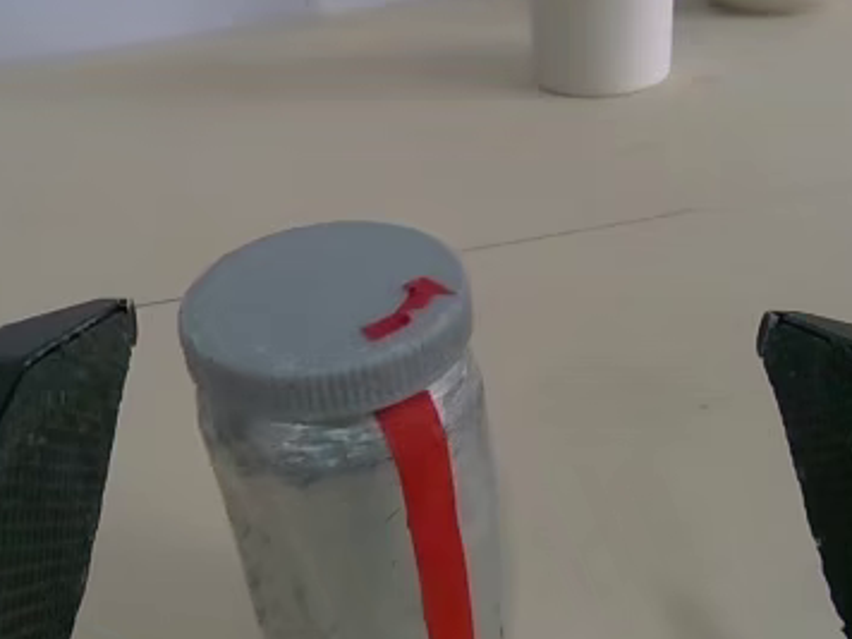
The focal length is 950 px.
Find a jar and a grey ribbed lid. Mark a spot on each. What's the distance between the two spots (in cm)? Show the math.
Jar: at (324, 336), depth ≈ 14.0 cm
Grey ribbed lid: at (276, 317), depth ≈ 14.6 cm
Difference in the image plane ≈ 0.8 cm
Depth difference = 14.6 - 14.0 = 0.6 cm
Straight-line distance = √(difference in the image plane² + depth difference²) = √(0.8² + 0.6²) = 1.0 cm
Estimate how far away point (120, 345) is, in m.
0.101
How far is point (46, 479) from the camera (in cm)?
7.6
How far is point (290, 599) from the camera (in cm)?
15.9
